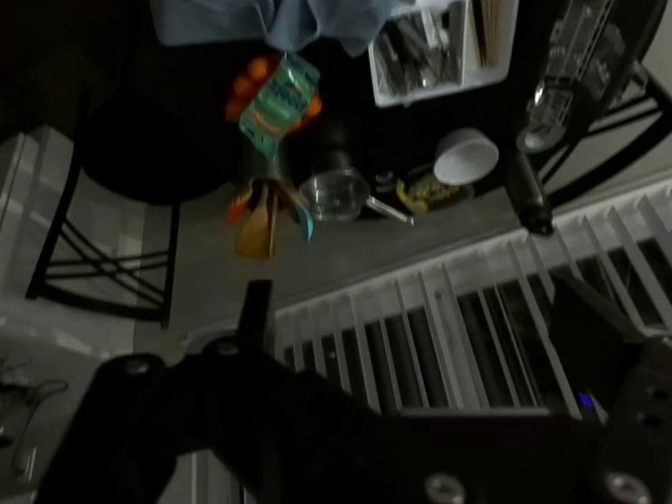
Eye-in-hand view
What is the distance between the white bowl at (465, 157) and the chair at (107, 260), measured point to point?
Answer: 132 centimetres
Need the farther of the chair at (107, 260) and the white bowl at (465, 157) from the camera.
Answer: The chair
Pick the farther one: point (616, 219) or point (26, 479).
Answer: Point (26, 479)
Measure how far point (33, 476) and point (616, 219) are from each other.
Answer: 230 centimetres
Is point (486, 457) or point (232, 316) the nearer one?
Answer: Point (486, 457)
